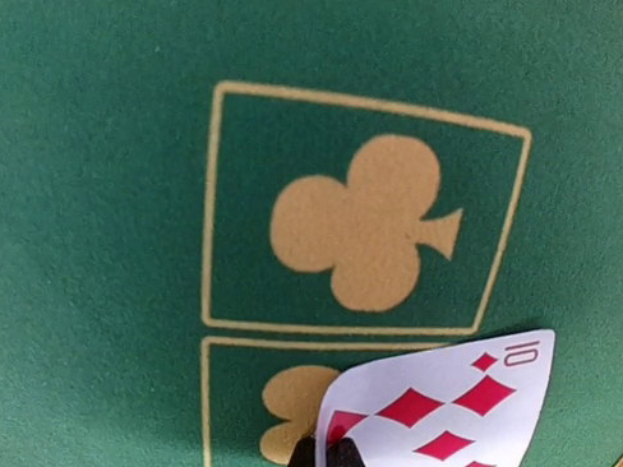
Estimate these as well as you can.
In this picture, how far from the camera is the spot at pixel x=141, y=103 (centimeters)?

6.2 centimeters

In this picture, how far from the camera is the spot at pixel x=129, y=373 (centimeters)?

7.9 centimeters

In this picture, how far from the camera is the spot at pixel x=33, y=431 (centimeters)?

8.3 centimeters

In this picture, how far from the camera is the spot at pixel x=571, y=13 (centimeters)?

6.2 centimeters

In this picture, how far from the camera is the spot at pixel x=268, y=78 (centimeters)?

6.3 centimeters

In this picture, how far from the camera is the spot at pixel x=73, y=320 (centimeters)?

7.4 centimeters

